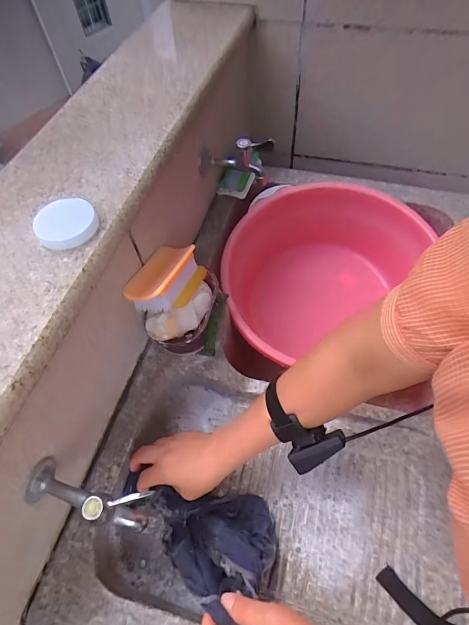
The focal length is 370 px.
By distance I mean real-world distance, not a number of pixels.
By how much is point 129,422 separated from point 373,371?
1.206ft

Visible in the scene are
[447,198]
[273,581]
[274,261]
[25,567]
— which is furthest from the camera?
[274,261]

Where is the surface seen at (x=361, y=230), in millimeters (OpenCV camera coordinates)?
(307, -197, 888)

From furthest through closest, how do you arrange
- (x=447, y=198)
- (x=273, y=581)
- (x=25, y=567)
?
(x=447, y=198)
(x=273, y=581)
(x=25, y=567)

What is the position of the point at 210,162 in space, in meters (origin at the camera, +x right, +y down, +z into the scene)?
(-0.047, -0.297, 0.726)

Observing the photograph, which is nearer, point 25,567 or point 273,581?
point 25,567

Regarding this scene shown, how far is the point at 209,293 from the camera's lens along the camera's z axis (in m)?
0.598

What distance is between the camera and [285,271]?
976 mm

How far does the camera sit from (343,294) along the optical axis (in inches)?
40.21

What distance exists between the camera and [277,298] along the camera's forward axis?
1.029 meters

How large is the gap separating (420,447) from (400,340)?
1.019 ft

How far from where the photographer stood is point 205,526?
51.1cm

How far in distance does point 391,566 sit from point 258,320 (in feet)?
2.208

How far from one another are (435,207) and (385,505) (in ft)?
2.016

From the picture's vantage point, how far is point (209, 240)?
0.777 meters

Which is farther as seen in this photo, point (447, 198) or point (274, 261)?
point (274, 261)

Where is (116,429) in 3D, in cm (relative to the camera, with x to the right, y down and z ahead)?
(-17.8, 17.7, 55.3)

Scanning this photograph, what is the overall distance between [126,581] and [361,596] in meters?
0.314

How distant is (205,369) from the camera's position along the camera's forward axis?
2.047 feet

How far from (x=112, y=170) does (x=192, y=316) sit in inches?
9.36

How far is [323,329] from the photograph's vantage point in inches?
42.42

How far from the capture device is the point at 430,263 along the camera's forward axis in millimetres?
295

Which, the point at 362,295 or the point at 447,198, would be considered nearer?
the point at 447,198
